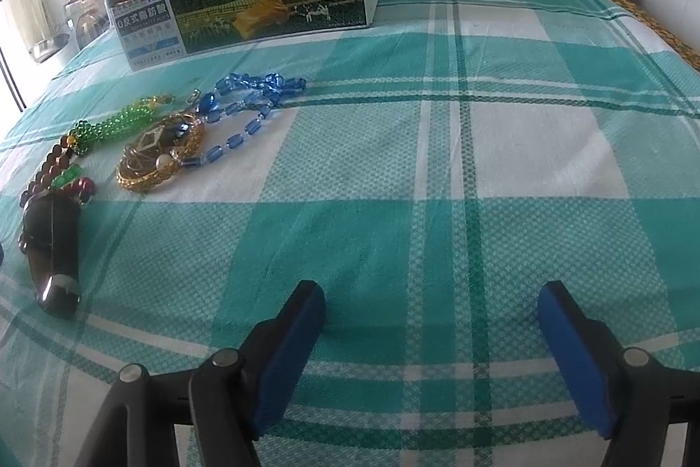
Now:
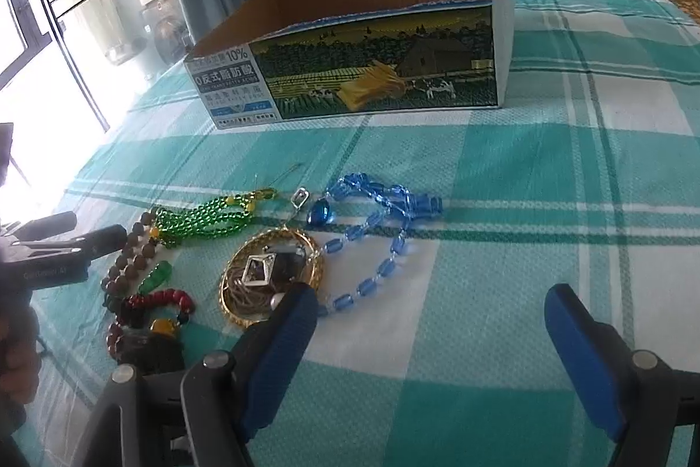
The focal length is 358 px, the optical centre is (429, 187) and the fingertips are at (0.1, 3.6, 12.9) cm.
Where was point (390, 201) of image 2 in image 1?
[263, 84]
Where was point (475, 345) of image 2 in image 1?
[320, 170]
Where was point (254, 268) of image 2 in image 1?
[147, 139]
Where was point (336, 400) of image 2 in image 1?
[196, 227]
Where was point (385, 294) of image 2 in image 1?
[249, 145]
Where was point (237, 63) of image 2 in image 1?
[153, 3]
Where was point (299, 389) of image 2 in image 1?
[167, 223]
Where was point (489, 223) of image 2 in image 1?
[343, 93]
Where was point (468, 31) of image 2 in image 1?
out of view
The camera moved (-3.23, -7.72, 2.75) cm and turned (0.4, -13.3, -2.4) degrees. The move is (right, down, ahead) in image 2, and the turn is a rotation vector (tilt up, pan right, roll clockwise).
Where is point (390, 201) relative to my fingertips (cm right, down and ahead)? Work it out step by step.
In image 1: (263, 84)
Lens distortion: too large to triangulate
Depth ~ 20.3 cm
Right of the camera = (x - centre x) * depth / focal length = (390 - 429) * 20.3 / 358 = -2.2 cm
Down from the camera = (y - centre y) * depth / focal length = (201 - 187) * 20.3 / 358 = 0.8 cm
From the fingertips = (right, down, depth) - fingertips = (-2.2, 0.8, 20.3) - (0.1, 3.6, 12.9) = (-2.3, -2.8, 7.4) cm
If I closed now, would that point be between the fingertips? no
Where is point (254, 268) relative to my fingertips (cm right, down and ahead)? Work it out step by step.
In image 1: (147, 139)
Lens distortion: too large to triangulate
Depth ~ 17.3 cm
Right of the camera ~ -9.4 cm
Down from the camera ~ 4.3 cm
From the fingertips = (right, down, depth) - fingertips = (-9.4, 4.3, 17.3) - (0.1, 3.6, 12.9) = (-9.5, 0.7, 4.4) cm
If I closed now, would that point be between the fingertips? no
